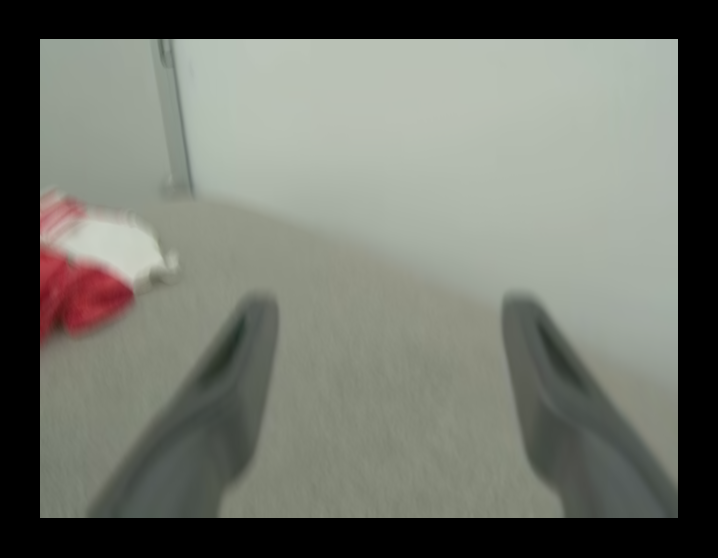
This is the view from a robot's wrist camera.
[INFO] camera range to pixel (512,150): 558mm
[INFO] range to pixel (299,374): 350mm
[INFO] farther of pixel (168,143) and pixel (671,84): pixel (168,143)
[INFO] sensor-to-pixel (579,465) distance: 75mm
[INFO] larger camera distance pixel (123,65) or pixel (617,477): pixel (123,65)
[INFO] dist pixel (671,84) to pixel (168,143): 749mm
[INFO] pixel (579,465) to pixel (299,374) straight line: 286mm
